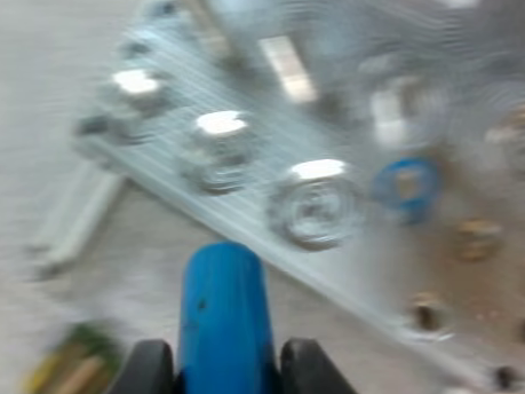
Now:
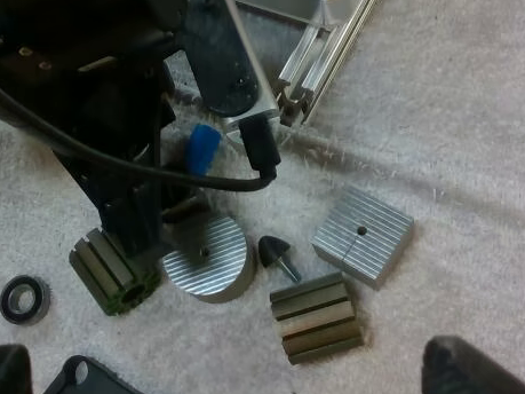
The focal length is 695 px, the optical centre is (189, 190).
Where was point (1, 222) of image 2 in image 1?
out of view
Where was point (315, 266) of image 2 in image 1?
out of view
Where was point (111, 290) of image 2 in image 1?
out of view
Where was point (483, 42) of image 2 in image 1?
out of view
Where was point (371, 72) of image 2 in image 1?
out of view
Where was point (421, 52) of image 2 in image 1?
out of view
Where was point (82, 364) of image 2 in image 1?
out of view
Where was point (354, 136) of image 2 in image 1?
out of view
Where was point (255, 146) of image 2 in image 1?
out of view
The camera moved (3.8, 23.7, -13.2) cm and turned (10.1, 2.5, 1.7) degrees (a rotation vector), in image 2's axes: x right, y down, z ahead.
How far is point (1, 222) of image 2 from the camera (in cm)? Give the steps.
Match in image 1: out of view, so can't triangulate
Depth ≈ 47.0 cm
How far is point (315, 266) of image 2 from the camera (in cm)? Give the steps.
Match in image 1: out of view, so can't triangulate
Depth ≈ 40.3 cm
